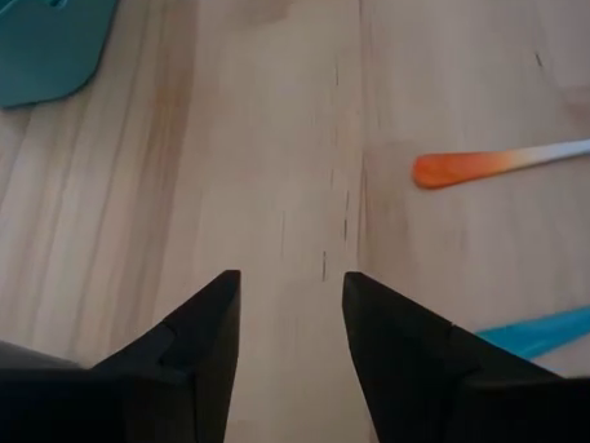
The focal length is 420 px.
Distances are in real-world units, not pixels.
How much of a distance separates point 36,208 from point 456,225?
10.28 inches

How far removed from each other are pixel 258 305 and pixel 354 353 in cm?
11.3

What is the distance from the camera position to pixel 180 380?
0.176 feet

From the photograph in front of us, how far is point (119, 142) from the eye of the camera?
0.273 m

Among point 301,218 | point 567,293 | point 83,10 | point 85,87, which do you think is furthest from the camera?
point 85,87

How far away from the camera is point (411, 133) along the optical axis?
8.68 inches

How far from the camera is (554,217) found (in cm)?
18.8

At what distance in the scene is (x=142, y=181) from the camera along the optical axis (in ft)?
0.838

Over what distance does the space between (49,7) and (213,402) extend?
280 mm

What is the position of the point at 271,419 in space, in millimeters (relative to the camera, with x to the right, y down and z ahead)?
(-11, 88, 185)

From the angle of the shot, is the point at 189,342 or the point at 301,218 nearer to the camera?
the point at 189,342

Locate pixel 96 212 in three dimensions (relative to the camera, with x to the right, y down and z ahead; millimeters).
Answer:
(-127, -6, 256)

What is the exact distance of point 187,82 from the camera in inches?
10.91

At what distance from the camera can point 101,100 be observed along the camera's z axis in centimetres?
29.4

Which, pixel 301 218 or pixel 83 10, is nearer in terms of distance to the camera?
pixel 301 218

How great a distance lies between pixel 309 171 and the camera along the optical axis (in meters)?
0.228

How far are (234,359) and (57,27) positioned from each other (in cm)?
26.9

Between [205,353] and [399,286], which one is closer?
[205,353]

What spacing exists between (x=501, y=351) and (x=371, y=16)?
0.239 m

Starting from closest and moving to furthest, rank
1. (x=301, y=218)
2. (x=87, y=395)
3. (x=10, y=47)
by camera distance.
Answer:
(x=87, y=395)
(x=301, y=218)
(x=10, y=47)

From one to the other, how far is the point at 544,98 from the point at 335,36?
120mm

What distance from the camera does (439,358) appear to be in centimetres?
6.5

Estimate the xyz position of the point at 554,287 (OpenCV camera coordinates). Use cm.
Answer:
(10.5, 2.7, 17.8)
